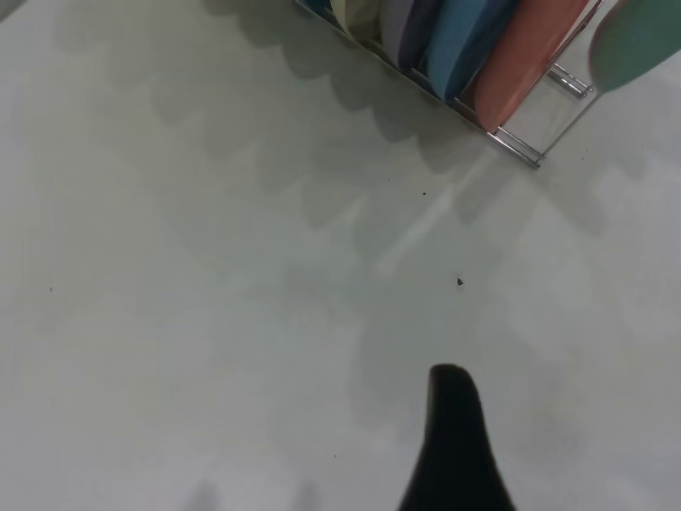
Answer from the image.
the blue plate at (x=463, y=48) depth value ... 33 cm
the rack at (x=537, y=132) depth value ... 50 cm
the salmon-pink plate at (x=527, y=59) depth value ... 35 cm
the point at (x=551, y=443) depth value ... 40 cm
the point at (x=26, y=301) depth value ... 36 cm
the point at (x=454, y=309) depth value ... 42 cm
